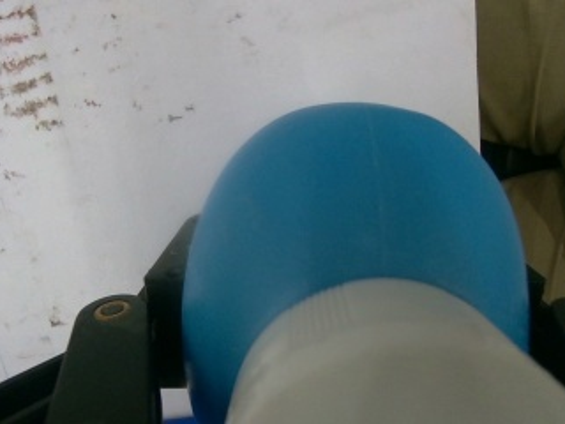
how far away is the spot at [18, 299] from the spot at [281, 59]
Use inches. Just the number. 8.0
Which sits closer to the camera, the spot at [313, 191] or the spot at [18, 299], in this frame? spot at [313, 191]
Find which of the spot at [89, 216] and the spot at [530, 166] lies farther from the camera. spot at [530, 166]
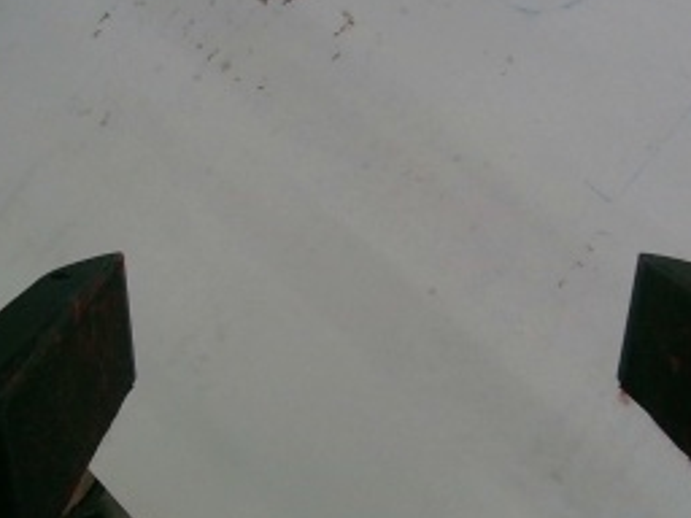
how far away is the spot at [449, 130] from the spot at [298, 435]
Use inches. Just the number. 7.0
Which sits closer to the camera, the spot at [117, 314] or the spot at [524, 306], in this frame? spot at [117, 314]
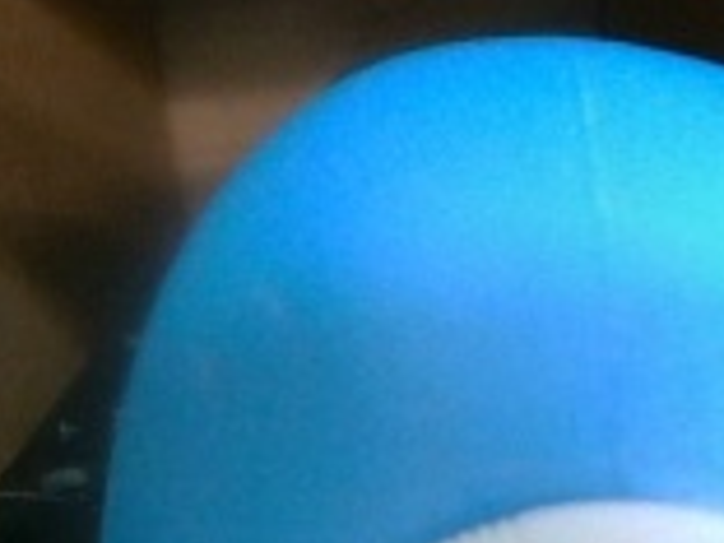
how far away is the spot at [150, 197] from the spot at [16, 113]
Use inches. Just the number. 2.5
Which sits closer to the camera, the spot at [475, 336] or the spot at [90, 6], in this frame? spot at [475, 336]
